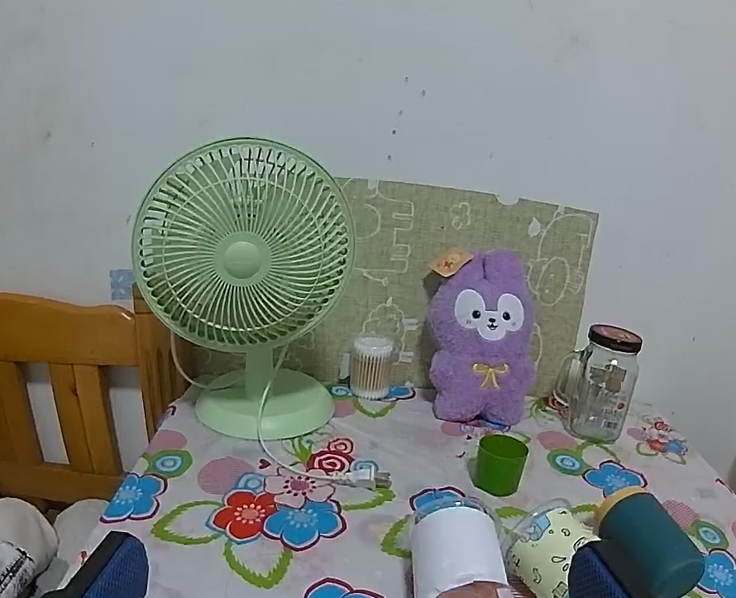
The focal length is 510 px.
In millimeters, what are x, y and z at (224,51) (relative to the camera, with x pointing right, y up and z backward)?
(-184, 337, -604)

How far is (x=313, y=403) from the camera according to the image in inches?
23.88

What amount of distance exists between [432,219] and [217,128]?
310 mm

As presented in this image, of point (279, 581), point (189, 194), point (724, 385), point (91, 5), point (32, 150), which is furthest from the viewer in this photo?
point (724, 385)

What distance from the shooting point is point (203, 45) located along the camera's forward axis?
1.966 feet

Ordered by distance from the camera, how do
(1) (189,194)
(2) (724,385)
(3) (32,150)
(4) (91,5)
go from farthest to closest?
(2) (724,385)
(3) (32,150)
(4) (91,5)
(1) (189,194)

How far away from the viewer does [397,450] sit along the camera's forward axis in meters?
0.551

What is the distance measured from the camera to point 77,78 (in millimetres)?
594

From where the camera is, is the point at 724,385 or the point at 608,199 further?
the point at 724,385

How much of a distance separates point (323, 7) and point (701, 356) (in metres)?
0.790

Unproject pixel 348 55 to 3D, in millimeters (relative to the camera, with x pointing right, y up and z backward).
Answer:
(-23, 323, -615)

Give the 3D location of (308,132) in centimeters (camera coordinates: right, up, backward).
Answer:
(-7.6, 22.0, -64.0)

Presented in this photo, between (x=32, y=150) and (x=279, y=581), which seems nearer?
(x=279, y=581)

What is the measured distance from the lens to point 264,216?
46.0 centimetres

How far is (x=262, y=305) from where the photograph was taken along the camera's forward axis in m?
0.479

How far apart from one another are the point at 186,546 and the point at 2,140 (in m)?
0.658

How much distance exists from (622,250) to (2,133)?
0.944m

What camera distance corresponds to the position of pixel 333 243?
490 millimetres

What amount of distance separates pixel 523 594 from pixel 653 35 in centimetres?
76.1

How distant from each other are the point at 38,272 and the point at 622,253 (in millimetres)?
872

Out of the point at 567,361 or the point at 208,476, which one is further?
the point at 567,361

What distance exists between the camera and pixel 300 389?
0.638m

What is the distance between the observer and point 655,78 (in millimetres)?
625
